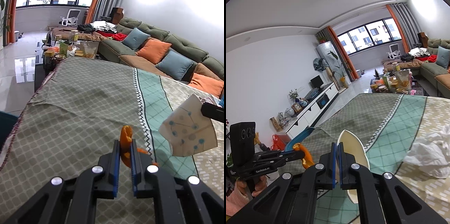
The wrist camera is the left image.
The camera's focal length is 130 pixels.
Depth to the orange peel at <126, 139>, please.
About 10.9 cm.
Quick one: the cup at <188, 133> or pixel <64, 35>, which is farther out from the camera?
Pixel <64, 35>.
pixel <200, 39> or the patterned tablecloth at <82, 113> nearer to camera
The patterned tablecloth at <82, 113>.
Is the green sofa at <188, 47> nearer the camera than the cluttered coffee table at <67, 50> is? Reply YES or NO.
NO.
